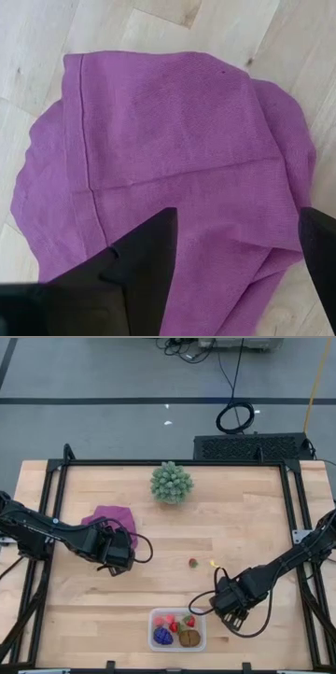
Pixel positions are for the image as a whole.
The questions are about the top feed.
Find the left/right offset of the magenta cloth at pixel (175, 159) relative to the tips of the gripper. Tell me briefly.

About 0.031 metres to the left, I think.

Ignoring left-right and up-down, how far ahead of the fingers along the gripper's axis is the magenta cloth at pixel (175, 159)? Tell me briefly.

Approx. 0.061 metres.

